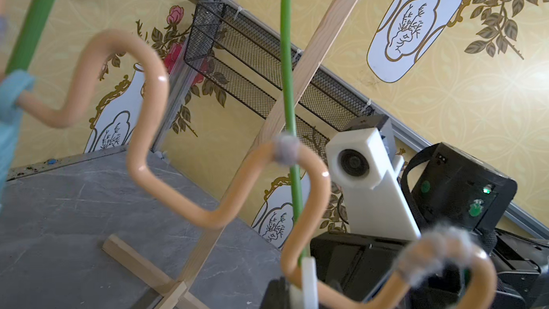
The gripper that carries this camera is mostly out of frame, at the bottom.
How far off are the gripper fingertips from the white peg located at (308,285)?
1.8 centimetres
